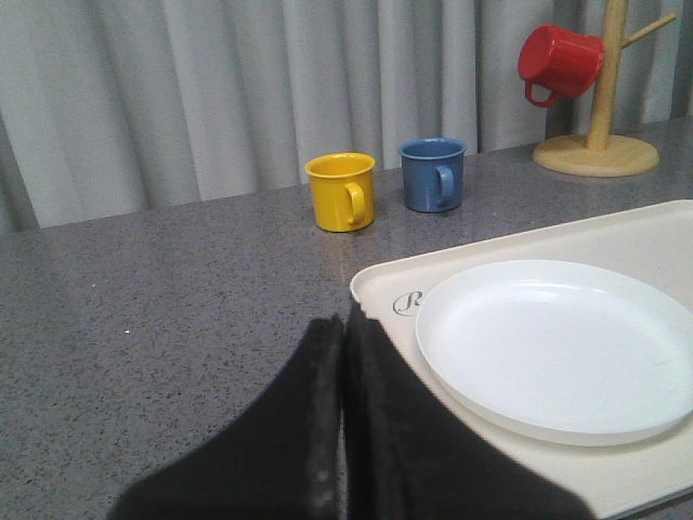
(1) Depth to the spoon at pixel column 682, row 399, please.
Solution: I don't see a spoon.
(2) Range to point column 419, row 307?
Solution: It's 435 millimeters away.
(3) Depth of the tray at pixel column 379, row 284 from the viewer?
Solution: Depth: 472 millimeters.
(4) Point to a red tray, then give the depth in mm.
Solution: I can't answer that: there isn't a red tray in the photo.
